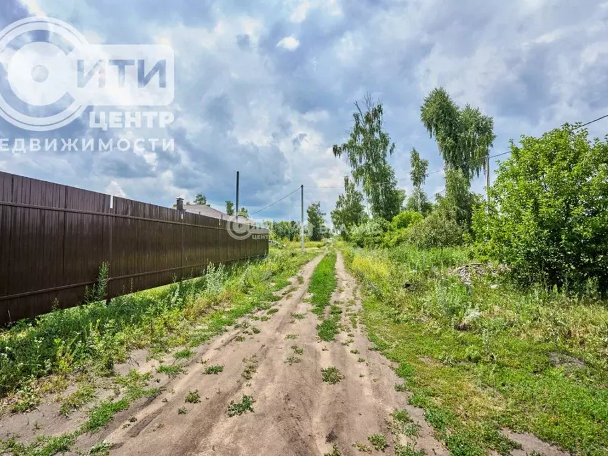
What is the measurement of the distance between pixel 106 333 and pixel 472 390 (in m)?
5.38

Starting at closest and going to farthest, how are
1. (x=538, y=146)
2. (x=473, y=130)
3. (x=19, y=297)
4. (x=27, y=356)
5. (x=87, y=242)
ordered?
(x=27, y=356) < (x=19, y=297) < (x=87, y=242) < (x=538, y=146) < (x=473, y=130)

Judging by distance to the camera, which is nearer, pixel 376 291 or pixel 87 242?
pixel 87 242

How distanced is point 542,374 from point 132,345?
6208 mm

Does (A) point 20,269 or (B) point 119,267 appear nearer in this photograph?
(A) point 20,269

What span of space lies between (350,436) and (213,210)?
105 feet

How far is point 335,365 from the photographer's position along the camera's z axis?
4304 millimetres

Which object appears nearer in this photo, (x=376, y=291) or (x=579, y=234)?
(x=579, y=234)

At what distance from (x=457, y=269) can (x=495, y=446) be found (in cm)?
849

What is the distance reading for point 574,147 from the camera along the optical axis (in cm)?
767

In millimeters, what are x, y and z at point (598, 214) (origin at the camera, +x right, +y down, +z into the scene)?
(6897, -316, 6750)

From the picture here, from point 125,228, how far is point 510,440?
26.0 ft

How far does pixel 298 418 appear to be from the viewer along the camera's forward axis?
2.98 meters

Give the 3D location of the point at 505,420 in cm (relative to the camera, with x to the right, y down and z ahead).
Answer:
(213, 204, 303)

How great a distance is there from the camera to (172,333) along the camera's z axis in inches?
207

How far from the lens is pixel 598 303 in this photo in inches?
246

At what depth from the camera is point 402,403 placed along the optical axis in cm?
336

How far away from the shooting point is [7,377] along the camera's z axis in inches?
126

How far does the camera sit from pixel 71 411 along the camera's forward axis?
2.94 m

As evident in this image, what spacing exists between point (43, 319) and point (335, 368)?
5.10 m

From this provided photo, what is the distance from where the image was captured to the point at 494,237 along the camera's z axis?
842 cm

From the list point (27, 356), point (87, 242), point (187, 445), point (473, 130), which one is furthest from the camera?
point (473, 130)

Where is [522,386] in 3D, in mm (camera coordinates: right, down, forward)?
(2829, 2059, 3727)
